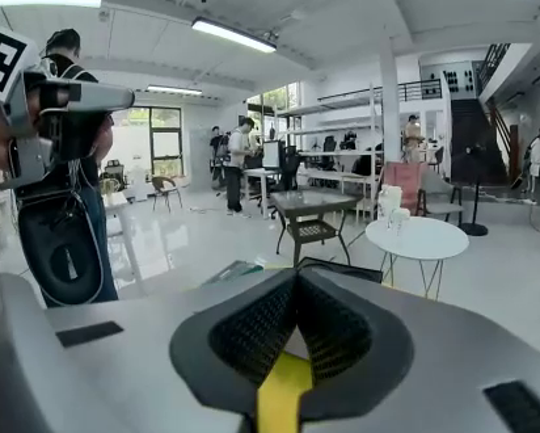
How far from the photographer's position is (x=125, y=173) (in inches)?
210.32

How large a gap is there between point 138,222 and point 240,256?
2.71 meters

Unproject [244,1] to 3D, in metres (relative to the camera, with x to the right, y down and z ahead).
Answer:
(-0.408, -2.475, 1.539)

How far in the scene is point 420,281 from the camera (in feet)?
4.77

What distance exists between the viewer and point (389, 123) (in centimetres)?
252.6

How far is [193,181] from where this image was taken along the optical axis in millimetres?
5979

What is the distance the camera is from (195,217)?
3.84 meters

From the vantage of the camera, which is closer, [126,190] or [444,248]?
[444,248]

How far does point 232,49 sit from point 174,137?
3.90m

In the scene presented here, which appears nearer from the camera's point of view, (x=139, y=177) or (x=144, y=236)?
(x=144, y=236)

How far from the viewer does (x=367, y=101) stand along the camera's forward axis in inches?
99.00

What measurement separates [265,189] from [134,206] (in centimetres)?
392.8

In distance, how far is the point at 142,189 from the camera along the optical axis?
565.7 centimetres

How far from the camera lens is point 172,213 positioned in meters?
4.17

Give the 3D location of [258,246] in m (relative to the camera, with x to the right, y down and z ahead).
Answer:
(-0.142, 0.374, 2.571)

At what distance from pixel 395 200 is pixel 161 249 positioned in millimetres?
2831

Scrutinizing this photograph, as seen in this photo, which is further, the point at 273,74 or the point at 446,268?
the point at 273,74

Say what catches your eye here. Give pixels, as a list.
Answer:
- yellow tray [281,410]
